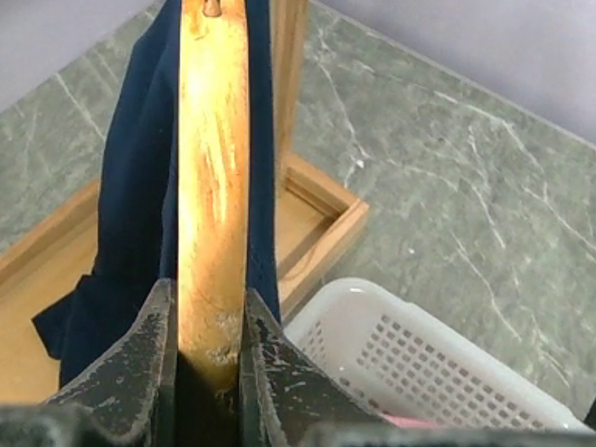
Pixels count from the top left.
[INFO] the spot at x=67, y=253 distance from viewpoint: 60.9 cm
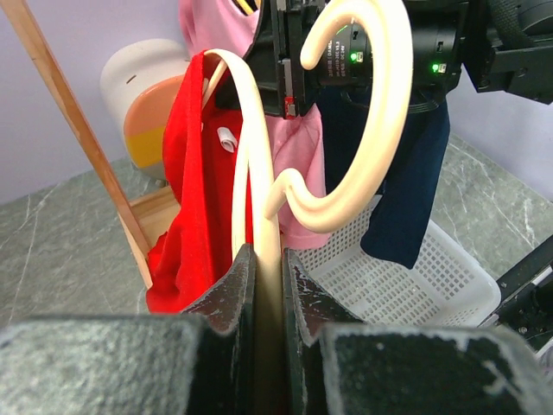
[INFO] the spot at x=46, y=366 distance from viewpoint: 3.5 cm
